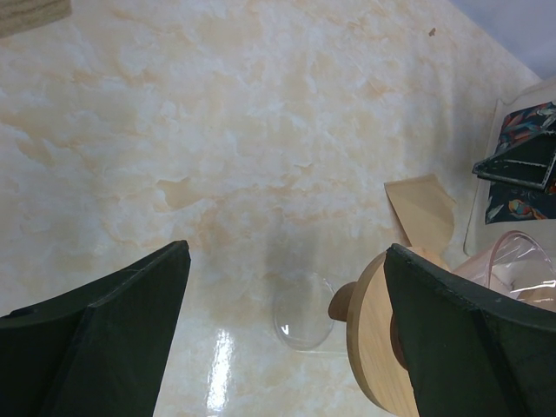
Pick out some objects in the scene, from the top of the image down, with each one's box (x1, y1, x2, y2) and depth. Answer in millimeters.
white tray: [464, 78, 556, 258], 539 mm
brown cardboard piece: [385, 175, 455, 254], 494 mm
clear plastic cup: [274, 272, 334, 352], 364 mm

